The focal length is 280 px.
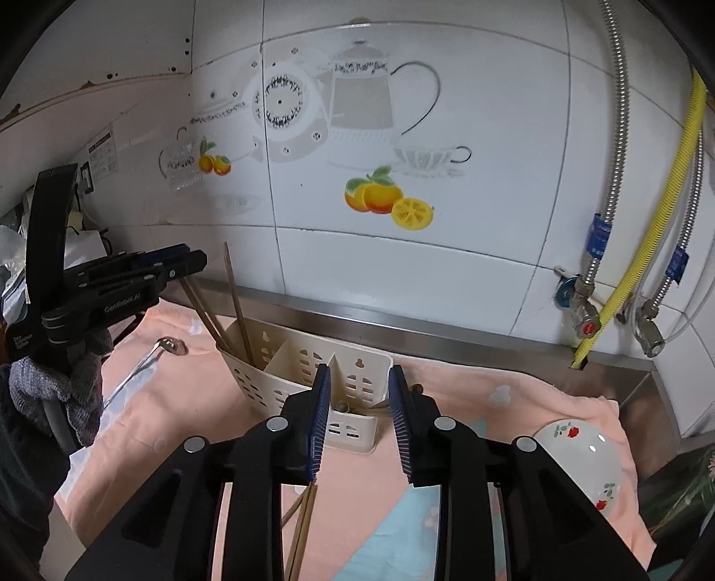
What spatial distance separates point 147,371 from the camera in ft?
1.295

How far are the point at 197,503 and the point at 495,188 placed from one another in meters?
0.310

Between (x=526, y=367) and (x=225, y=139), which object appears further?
(x=526, y=367)

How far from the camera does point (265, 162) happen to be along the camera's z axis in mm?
291

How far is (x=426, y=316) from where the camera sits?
1.170 ft

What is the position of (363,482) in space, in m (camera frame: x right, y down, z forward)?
(0.008, 0.222, 0.291)

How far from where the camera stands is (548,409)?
31.6 cm

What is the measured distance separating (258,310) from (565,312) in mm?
444

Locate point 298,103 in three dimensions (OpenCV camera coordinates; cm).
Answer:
(-6.3, -21.9, 23.6)

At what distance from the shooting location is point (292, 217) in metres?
0.329

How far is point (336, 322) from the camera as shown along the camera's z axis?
0.376m

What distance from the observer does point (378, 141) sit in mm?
245

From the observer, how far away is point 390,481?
29.2 cm

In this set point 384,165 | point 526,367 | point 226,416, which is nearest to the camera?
point 384,165

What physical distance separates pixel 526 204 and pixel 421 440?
26.5cm

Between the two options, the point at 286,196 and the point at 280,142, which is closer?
the point at 280,142

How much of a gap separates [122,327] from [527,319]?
0.797 meters

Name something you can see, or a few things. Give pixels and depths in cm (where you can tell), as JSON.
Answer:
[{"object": "white flowered bowl", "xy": [581, 465]}, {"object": "metal spoon", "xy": [143, 362], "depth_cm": 40.1}, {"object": "yellow hose", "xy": [660, 218]}]
